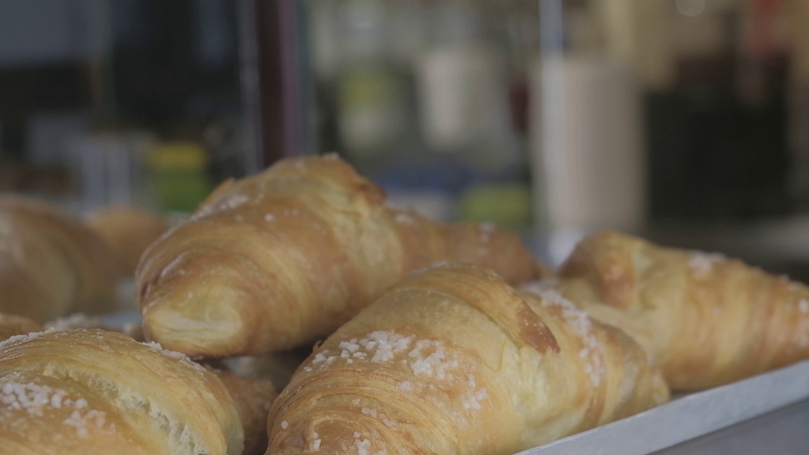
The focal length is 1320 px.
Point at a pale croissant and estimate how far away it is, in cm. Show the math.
Pixel: (461, 372)
Edge pixels: (280, 395), (646, 356)
Apparent size = sqrt((646 - 280)^2 + (395 - 356)^2) = 368 px
Real size: about 12.0 cm
Distance = focal length * real size / apparent size = 1320 * 12.0 / 368 = 43.0 cm
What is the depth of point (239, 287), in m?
0.464
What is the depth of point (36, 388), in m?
0.384
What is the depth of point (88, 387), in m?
0.395
